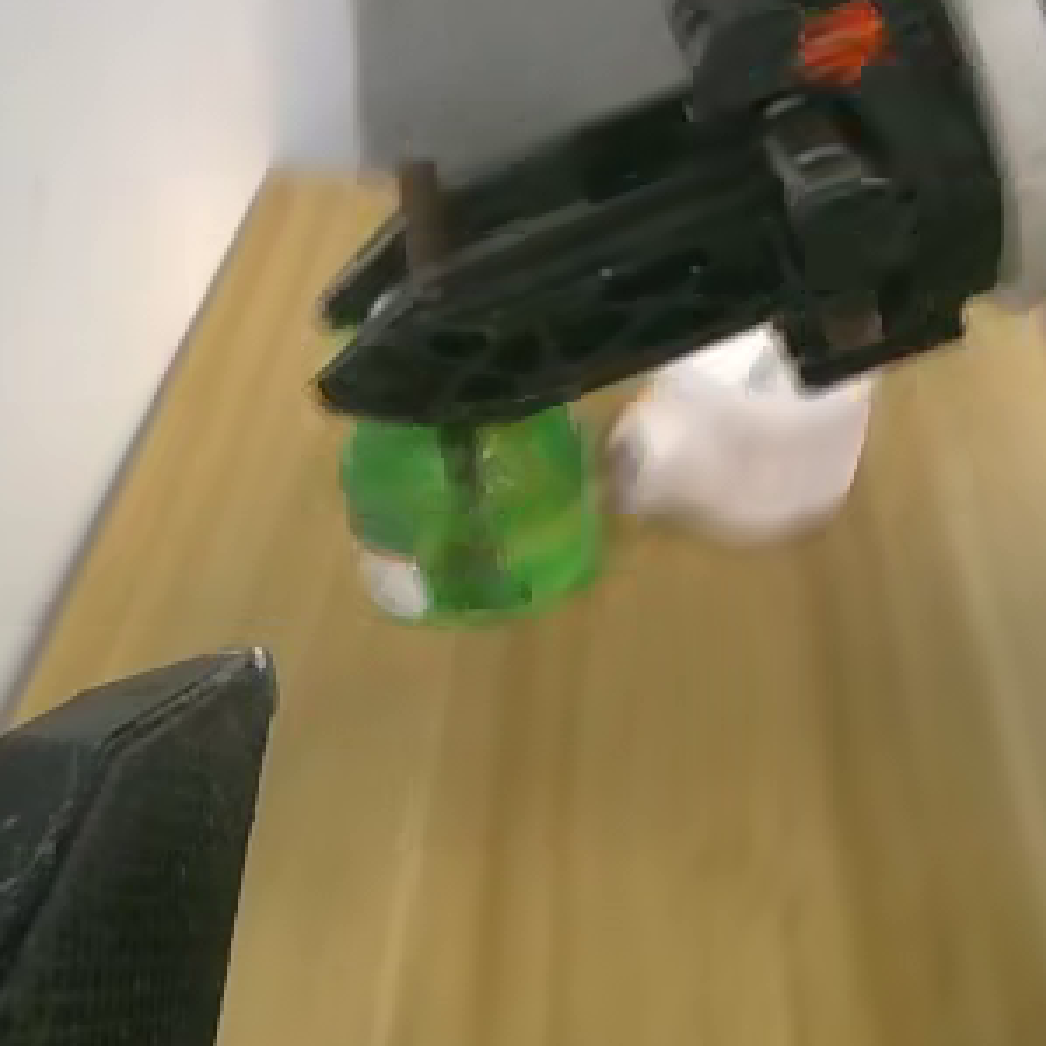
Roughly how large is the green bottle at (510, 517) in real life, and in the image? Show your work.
Actual size ≈ 4.6 cm
Opposite edges: (353, 526), (601, 512)
Size in the image = √((601 − 353)² + (526 − 512)²) = 248 px
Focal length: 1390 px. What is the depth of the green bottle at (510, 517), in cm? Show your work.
Depth = focal length × actual size ÷ size in the image = 1390 × 4.6 ÷ 248 = 25.8 cm
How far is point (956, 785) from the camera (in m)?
0.330
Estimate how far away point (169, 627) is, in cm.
35.1
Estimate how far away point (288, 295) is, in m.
0.476
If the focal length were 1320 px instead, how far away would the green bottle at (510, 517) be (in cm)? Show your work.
Depth = focal length × actual size ÷ size in the image = 1320 × 4.6 ÷ 248 = 24.5 cm
